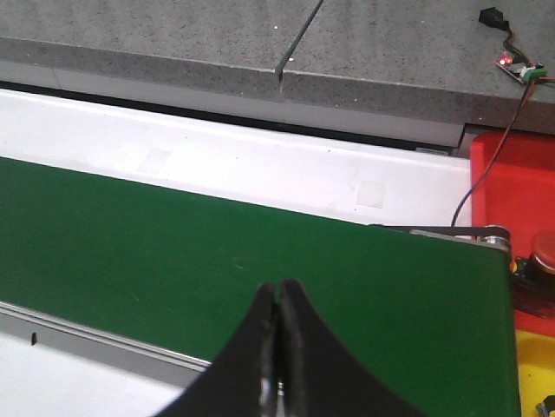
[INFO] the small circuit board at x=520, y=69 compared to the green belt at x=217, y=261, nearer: The green belt
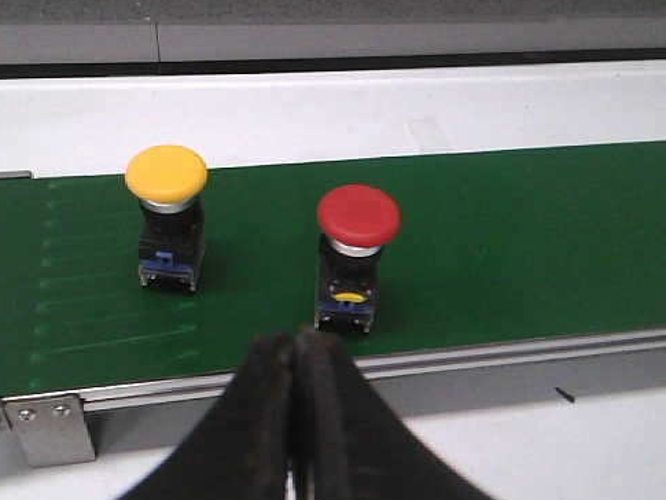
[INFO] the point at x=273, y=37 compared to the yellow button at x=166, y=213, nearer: The yellow button at x=166, y=213
